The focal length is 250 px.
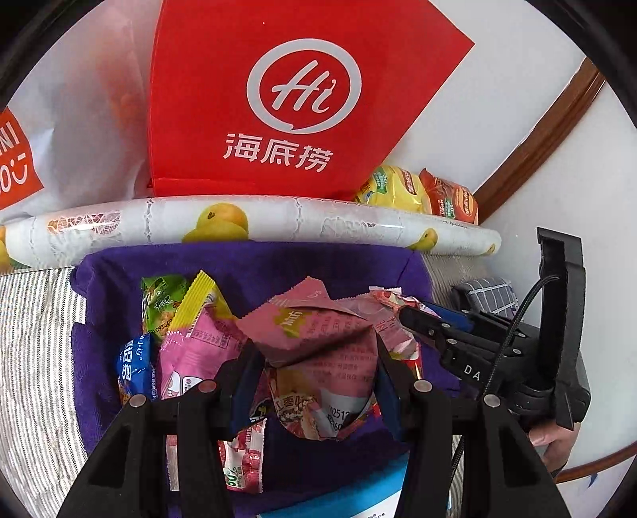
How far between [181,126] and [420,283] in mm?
285

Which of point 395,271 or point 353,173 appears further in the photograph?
point 395,271

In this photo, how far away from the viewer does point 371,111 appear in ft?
0.542

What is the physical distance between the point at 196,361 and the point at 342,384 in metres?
0.084

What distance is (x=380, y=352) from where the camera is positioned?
9.7 centimetres

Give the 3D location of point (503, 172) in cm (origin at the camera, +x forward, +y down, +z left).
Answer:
(43.9, -26.4, -47.8)

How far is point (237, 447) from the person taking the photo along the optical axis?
0.429 ft

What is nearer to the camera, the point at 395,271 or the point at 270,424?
the point at 270,424

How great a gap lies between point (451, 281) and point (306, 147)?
0.318 metres

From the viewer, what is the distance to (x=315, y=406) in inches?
3.36

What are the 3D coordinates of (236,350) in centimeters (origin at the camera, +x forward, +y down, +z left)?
(12.3, 4.0, 4.2)

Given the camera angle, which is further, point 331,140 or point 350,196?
point 350,196

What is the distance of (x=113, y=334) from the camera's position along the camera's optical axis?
0.131 metres

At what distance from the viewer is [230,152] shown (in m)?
0.177

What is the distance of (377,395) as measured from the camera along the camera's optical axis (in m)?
0.088

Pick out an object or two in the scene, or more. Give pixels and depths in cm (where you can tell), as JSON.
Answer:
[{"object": "crumpled pink snack packet", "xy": [319, 331], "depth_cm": 8.9}, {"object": "red bag", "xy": [255, 104], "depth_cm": 14.1}, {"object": "rolled fruit-print sheet", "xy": [223, 223], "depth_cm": 17.3}, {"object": "red label", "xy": [16, 159]}]

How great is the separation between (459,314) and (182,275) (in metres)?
0.228

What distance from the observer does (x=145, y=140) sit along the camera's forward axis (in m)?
0.164
